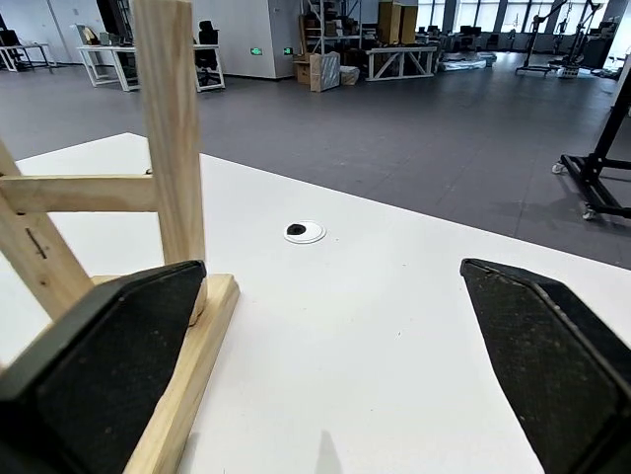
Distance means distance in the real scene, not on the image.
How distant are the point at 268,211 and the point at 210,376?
0.275 m

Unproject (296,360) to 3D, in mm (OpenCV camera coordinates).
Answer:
(-27, 93, 254)

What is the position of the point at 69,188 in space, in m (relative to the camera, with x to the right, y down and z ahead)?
(-0.155, -0.038, 0.179)

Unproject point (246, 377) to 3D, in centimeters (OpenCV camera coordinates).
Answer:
(-6.6, 10.2, 24.2)

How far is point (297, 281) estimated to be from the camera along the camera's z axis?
335 millimetres

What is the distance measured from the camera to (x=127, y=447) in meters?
0.062

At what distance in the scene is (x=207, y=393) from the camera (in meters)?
0.233

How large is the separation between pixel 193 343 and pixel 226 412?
5.9 cm

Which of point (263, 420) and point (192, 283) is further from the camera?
point (263, 420)

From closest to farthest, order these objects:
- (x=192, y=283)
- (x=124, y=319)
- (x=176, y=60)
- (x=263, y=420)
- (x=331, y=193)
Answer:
(x=124, y=319)
(x=192, y=283)
(x=176, y=60)
(x=263, y=420)
(x=331, y=193)

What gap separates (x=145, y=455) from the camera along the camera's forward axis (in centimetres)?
18.1

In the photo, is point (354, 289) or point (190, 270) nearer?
point (190, 270)

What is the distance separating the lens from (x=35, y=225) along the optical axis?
0.189 meters

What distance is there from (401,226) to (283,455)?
1.030 feet

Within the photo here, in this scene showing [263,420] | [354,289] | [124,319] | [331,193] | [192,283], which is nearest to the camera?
[124,319]

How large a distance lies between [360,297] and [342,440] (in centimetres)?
13.8

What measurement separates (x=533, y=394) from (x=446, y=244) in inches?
13.45

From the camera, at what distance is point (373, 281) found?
33.3 centimetres

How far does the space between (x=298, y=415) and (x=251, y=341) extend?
0.264 feet

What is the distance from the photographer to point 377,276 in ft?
1.119

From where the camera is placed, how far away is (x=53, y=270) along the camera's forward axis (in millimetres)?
204

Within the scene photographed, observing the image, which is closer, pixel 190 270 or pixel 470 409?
pixel 190 270

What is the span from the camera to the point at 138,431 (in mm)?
65
